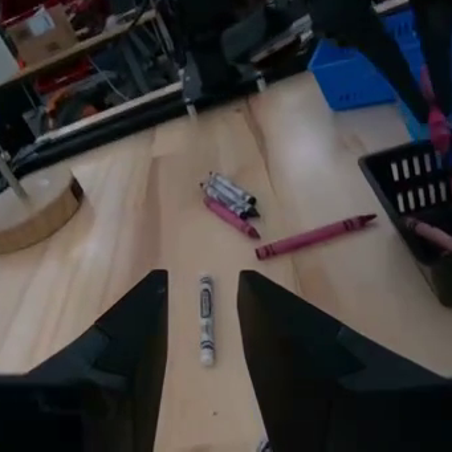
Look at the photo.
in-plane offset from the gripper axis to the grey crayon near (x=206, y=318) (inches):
right: 0.6; down: 4.5
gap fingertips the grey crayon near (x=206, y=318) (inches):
7.9
